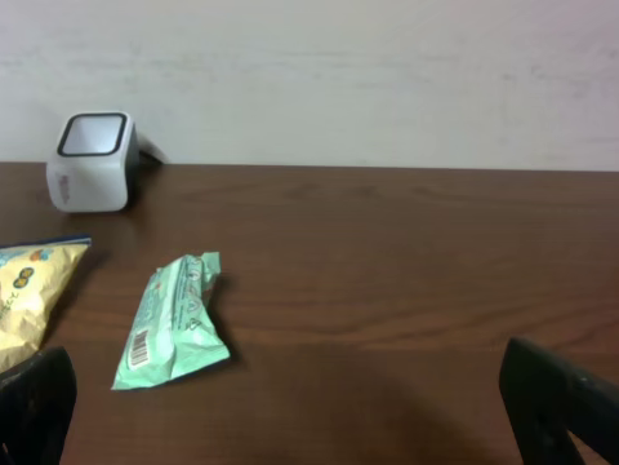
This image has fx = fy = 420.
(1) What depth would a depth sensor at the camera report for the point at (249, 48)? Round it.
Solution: approx. 53 centimetres
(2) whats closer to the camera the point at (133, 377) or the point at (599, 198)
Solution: the point at (133, 377)
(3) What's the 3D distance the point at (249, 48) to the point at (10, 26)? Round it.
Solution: approx. 31 centimetres
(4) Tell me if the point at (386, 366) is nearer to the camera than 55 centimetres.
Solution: yes
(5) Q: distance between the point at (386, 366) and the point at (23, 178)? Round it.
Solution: approx. 54 centimetres
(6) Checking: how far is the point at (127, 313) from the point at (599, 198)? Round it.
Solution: approx. 58 centimetres
